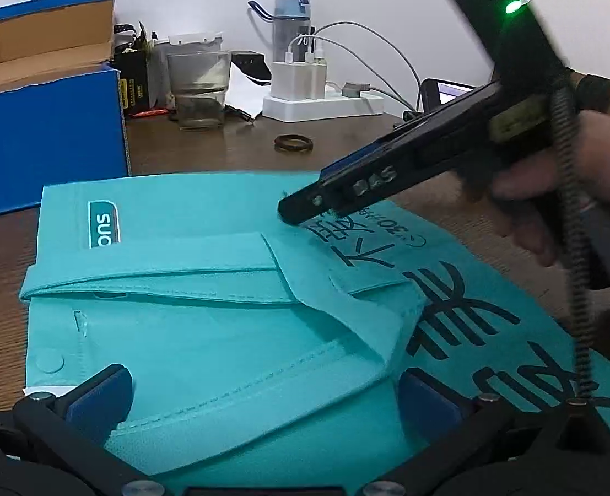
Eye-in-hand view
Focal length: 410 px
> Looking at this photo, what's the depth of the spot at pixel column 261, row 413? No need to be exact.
0.14 metres
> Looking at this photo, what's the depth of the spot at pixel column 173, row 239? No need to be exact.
0.22 metres
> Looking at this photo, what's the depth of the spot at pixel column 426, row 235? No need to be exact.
0.26 metres
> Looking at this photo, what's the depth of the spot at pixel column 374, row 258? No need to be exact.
0.23 metres
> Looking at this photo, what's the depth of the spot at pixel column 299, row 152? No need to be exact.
0.45 metres
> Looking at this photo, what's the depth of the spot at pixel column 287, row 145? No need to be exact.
0.47 metres
